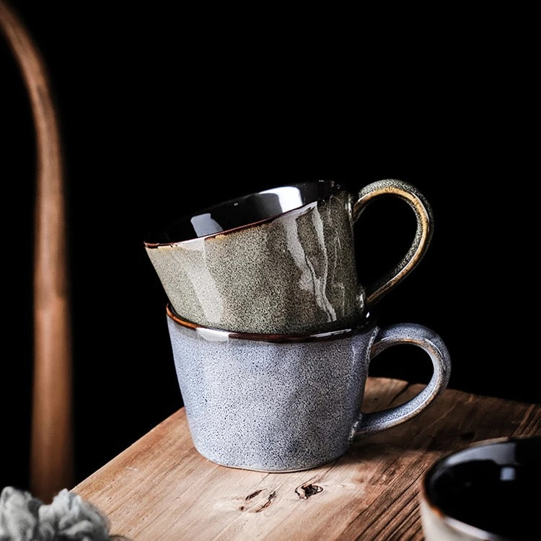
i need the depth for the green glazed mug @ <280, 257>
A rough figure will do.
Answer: Around 573 mm.
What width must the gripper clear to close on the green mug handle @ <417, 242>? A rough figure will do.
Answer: Roughly 37 mm.
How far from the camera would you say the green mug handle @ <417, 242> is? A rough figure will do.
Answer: 609 mm or so.
